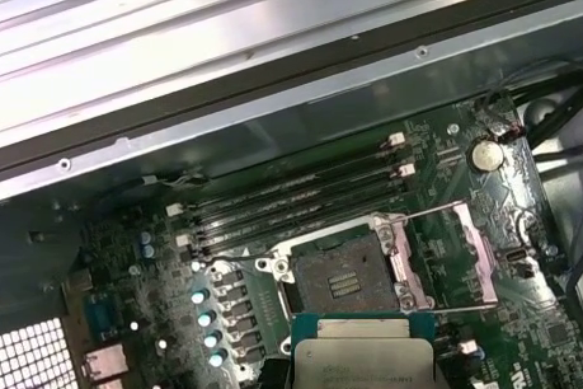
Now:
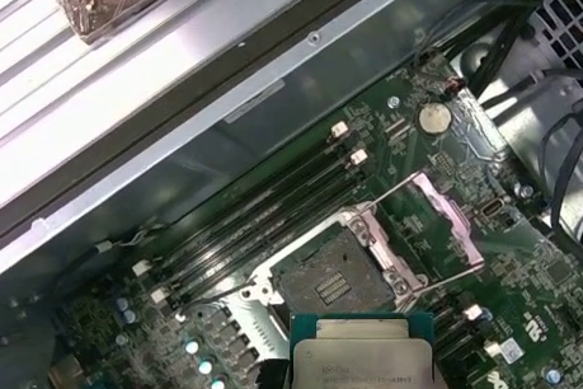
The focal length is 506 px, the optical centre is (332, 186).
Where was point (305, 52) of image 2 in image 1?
[409, 63]
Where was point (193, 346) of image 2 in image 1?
[199, 297]
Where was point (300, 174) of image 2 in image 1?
[346, 169]
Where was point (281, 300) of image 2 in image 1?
[292, 280]
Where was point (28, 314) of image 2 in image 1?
[64, 220]
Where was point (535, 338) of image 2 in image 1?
out of view
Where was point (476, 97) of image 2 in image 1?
[531, 148]
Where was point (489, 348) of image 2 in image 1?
[474, 385]
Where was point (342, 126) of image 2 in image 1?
[400, 137]
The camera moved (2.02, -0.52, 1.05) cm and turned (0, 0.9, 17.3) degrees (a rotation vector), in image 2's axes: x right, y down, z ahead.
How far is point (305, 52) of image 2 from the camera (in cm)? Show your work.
In image 1: (409, 63)
Lens distortion: small
With the camera's turn undone = (409, 63) rotated by (0, -0.9, -17.3) degrees = (361, 47)
Shift in x = 361 - 305 = 56 px
Pixels from centre = 361 - 332 = 29 px
Depth = (focal length * move right - pixels from centre * move ahead) / shift = (506 * 2.02 - 29 * 1.05) / 56 = (1022.12 - 30.45) / 56 = 991.67 / 56 = 17.7 cm
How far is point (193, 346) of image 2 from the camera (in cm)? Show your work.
In image 1: (199, 297)
Lens distortion: small
With the camera's turn undone = (199, 297) rotated by (0, -0.9, -17.3) degrees = (230, 333)
Shift in x = 230 - 193 = 37 px
Pixels from centre = 230 - 332 = -102 px
Depth = (focal length * move right - pixels from centre * move ahead) / shift = (506 * 2.02 - (-102) * 1.05) / 37 = (1022.12 - (-107.1)) / 37 = 1129.22 / 37 = 30.5 cm
